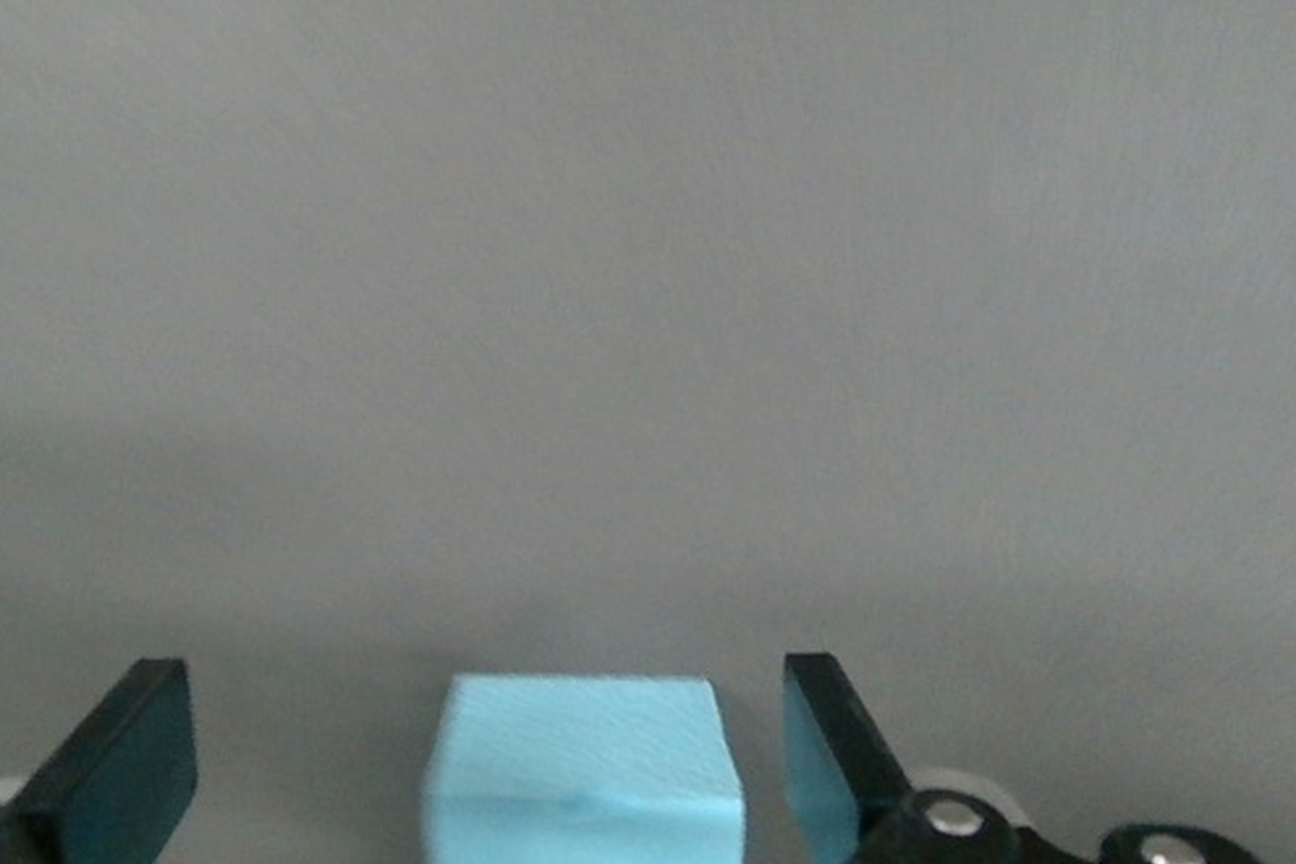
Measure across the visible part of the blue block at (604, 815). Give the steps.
Actual size ≈ 5.9 cm
Edges: (422, 815), (744, 815)
Apparent size = 744 - 422 = 322 px
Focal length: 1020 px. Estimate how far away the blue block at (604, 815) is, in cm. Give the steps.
Distance = focal length * actual size / apparent size = 1020 * 5.9 / 322 = 18.7 cm
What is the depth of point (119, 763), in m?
0.127
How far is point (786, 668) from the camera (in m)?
0.146
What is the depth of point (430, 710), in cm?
23.5
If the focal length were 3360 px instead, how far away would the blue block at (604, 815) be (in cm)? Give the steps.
Distance = focal length * actual size / apparent size = 3360 * 5.9 / 322 = 61.6 cm
